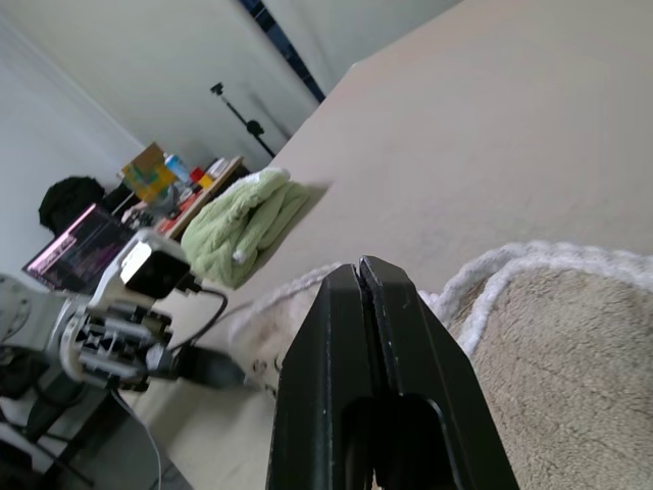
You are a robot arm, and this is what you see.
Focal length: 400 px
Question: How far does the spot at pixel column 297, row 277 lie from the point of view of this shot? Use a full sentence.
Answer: The distance from the camera to the spot at pixel column 297, row 277 is 367 mm.

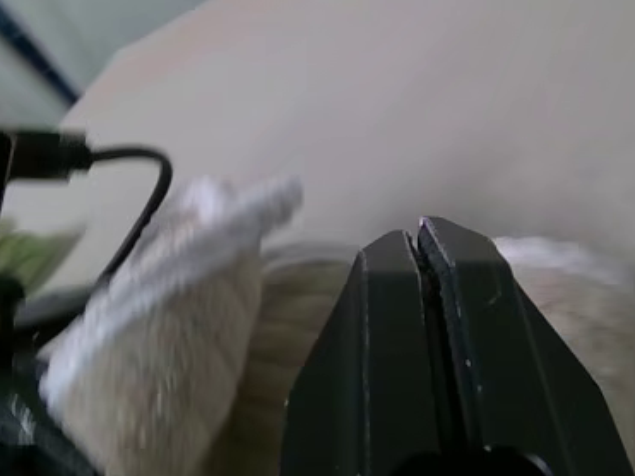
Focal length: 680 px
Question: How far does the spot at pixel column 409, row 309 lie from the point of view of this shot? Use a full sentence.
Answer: The distance from the camera to the spot at pixel column 409, row 309 is 71 mm.

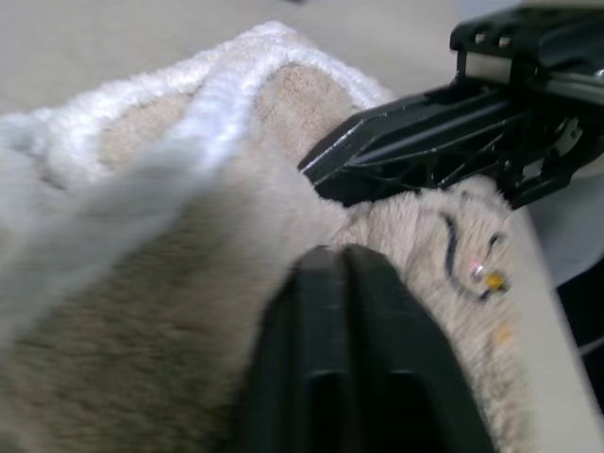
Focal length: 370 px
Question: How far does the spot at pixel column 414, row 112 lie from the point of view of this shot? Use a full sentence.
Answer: The distance from the camera to the spot at pixel column 414, row 112 is 115 mm.

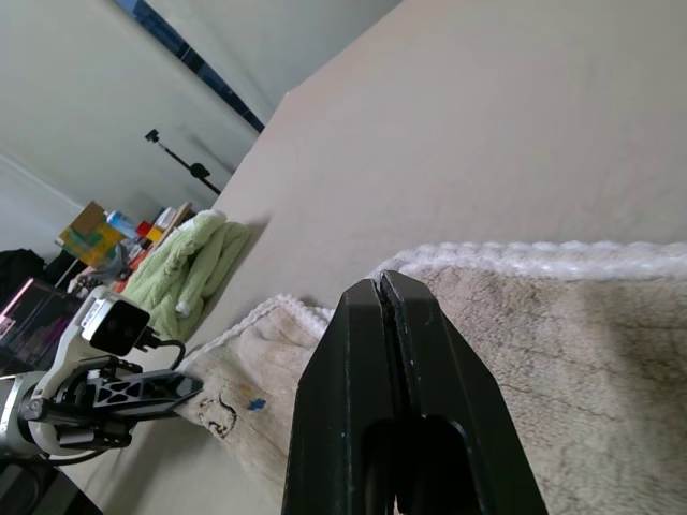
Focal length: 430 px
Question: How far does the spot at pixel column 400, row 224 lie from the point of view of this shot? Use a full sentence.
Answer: The distance from the camera to the spot at pixel column 400, row 224 is 276 mm.

